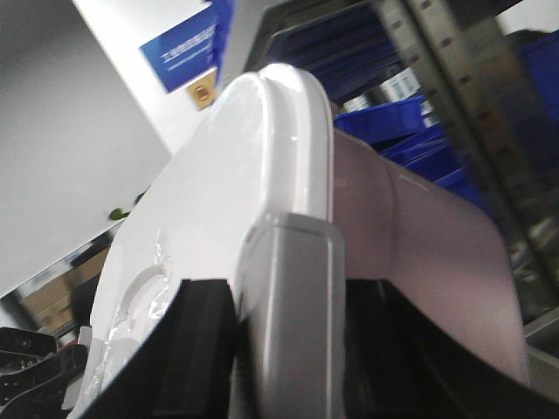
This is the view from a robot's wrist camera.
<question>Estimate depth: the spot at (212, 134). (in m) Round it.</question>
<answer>0.20 m</answer>
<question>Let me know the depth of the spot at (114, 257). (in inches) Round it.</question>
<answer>11 in</answer>
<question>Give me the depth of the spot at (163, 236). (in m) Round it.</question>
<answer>0.21 m</answer>
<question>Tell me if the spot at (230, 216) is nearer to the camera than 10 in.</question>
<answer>yes</answer>
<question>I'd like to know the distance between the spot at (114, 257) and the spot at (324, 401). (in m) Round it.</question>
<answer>0.23 m</answer>
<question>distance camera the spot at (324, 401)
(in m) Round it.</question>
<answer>0.08 m</answer>
